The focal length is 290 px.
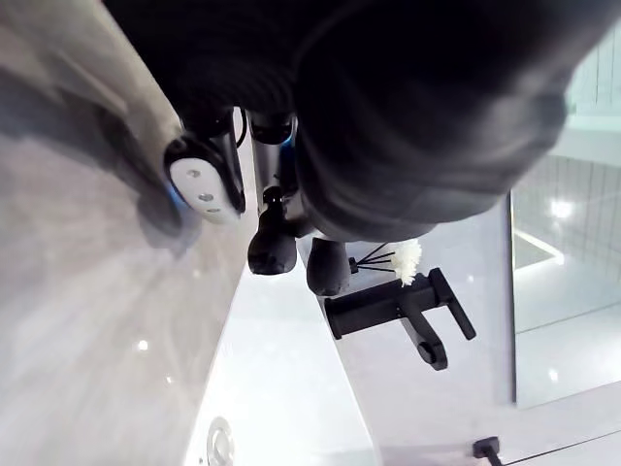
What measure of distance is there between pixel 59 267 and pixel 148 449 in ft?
0.238

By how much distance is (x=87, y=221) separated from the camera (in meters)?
0.077

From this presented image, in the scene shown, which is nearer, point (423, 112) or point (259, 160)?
point (423, 112)

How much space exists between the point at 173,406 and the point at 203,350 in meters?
0.029

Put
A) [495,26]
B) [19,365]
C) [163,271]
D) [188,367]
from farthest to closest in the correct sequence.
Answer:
1. [188,367]
2. [163,271]
3. [19,365]
4. [495,26]

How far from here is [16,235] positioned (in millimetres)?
64

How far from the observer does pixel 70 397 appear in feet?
0.231

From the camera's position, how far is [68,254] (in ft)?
0.244

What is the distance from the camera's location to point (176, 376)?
0.117m

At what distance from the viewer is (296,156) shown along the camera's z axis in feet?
0.229

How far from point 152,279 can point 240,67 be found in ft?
0.198

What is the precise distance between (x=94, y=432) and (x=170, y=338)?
0.123ft

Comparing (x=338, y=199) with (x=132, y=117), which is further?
(x=132, y=117)

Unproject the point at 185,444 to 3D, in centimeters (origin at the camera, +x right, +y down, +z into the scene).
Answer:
(-5.9, 8.7, 12.8)

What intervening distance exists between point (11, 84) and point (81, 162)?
0.021 m

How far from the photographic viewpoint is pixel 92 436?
79 mm

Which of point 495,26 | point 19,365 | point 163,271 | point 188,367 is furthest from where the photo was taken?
point 188,367

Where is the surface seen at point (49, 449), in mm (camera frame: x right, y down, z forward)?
(-64, 49, 68)

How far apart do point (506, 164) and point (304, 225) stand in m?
0.065

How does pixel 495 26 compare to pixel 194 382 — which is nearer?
pixel 495 26

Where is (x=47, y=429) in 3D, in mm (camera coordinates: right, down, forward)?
(-62, 42, 65)

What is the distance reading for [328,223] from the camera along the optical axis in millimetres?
73

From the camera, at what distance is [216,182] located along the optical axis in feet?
0.340
